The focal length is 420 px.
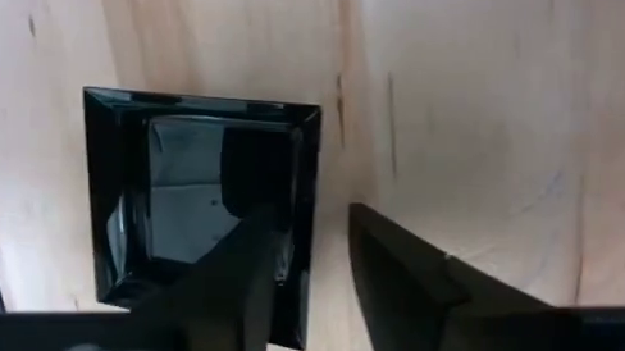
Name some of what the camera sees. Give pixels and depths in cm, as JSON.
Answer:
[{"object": "square plate", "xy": [194, 204], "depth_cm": 10.6}]

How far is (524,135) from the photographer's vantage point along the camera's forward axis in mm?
95

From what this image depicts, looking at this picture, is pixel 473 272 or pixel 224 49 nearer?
pixel 473 272

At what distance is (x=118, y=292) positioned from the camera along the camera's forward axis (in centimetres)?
11.2

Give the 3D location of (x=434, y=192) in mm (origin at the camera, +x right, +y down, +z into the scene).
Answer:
(29, 4, 102)

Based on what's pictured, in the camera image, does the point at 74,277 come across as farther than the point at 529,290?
Yes

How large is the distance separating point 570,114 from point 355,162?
1.84 inches

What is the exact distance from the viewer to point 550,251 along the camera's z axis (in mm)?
101

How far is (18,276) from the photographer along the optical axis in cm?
14.1

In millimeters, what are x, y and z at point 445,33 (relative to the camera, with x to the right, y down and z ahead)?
(29, -31, 92)

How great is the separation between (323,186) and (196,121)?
0.115 feet

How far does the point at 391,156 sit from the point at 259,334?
5.1cm

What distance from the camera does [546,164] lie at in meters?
0.096

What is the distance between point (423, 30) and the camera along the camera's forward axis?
0.305ft

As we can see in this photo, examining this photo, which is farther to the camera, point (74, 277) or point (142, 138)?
point (74, 277)

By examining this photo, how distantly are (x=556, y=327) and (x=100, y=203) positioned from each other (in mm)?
105

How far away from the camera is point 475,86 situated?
3.70 inches

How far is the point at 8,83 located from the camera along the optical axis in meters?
0.120
